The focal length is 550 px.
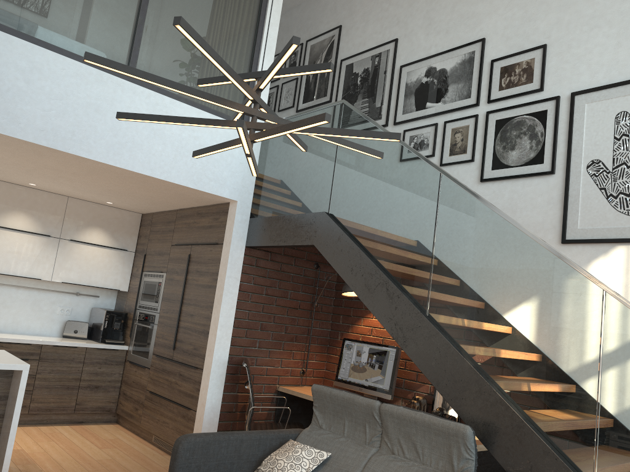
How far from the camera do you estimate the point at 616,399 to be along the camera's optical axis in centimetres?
255

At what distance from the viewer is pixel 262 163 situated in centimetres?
520

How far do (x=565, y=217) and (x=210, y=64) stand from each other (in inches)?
128

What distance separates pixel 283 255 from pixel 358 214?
147 cm

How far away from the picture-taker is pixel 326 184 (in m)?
4.43

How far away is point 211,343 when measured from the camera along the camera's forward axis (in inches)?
192

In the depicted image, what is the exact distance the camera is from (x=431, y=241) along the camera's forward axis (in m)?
3.53

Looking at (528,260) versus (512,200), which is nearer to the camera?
(528,260)

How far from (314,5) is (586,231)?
481 cm

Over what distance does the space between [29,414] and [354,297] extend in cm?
349

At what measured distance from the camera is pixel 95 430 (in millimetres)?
5633

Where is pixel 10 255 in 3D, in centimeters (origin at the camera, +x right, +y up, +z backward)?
(-315, -20, -563)

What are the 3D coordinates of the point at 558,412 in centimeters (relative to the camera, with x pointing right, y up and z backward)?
(122, -88, -273)

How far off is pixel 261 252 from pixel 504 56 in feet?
9.17

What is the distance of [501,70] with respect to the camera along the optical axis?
475 centimetres

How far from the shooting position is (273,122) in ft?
6.74

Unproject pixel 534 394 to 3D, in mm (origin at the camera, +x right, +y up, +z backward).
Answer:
(1143, -827, -2836)

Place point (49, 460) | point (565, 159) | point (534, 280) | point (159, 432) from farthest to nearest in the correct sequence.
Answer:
point (159, 432)
point (49, 460)
point (565, 159)
point (534, 280)

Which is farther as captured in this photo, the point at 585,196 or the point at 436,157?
the point at 436,157

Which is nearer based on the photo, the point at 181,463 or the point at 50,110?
the point at 181,463

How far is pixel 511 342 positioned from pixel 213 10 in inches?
152

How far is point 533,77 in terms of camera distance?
4513 mm

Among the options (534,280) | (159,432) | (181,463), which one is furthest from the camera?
(159,432)
